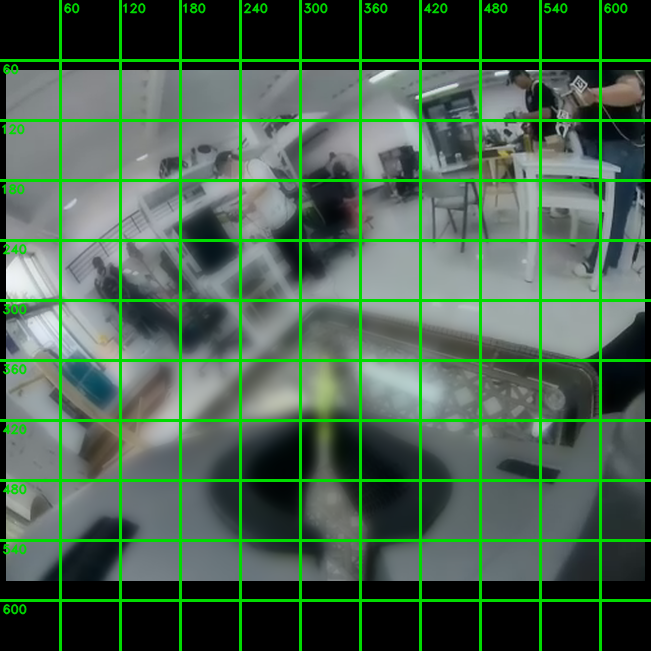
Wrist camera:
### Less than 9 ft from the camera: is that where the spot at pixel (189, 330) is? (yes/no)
Yes

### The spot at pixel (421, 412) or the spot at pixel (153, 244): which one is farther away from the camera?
The spot at pixel (153, 244)

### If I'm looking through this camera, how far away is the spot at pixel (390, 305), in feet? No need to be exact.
5 ft

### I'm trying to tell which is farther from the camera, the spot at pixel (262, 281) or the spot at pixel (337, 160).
The spot at pixel (337, 160)

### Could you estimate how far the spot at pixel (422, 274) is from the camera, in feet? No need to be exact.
5 ft

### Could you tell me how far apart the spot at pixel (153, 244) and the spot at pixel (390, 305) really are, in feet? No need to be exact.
26 ft

